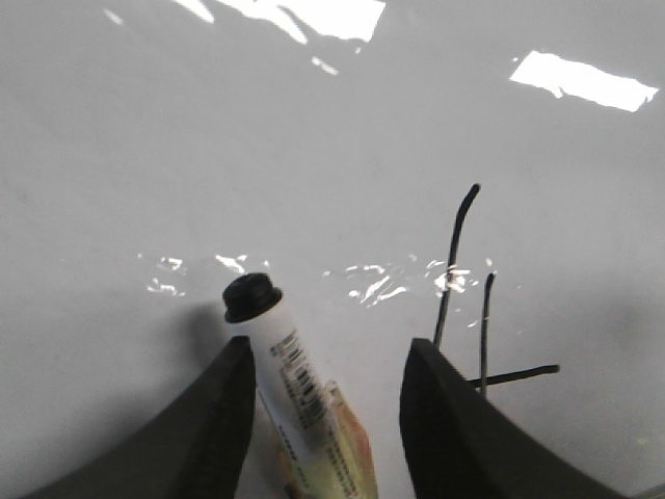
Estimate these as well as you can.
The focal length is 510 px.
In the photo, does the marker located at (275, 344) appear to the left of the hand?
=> yep
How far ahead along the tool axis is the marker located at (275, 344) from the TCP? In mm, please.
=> 13
